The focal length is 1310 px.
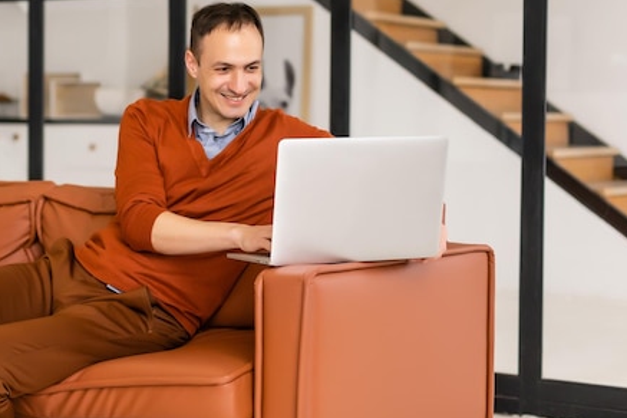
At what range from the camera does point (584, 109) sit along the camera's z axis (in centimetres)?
408

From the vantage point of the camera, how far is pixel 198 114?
10.2ft

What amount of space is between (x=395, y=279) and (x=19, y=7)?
9.80 feet

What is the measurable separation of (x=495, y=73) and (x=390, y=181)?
170 cm

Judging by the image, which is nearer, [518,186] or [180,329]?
[180,329]

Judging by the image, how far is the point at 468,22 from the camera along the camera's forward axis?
13.9ft

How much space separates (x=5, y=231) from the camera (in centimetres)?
362

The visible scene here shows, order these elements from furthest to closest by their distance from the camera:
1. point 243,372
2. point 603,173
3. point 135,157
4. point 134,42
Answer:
point 134,42
point 603,173
point 135,157
point 243,372

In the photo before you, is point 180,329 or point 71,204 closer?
point 180,329

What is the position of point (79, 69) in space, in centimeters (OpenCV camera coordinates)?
(-92, -55, 510)

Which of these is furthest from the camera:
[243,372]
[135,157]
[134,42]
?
[134,42]

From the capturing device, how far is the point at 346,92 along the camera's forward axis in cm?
448

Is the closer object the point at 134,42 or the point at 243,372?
the point at 243,372

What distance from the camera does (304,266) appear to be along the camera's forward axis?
256cm

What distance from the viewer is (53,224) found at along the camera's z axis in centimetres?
355

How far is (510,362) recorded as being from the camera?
4243mm

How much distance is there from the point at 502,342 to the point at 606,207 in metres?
0.55

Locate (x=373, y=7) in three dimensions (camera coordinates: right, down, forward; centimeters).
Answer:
(20, -68, 444)

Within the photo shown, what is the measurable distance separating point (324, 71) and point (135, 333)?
6.20 ft

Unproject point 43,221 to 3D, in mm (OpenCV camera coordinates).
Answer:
(-745, 36, 3598)

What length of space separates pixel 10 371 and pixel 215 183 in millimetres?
660

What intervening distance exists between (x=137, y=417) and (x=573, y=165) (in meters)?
1.96

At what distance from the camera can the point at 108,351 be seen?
2.80m
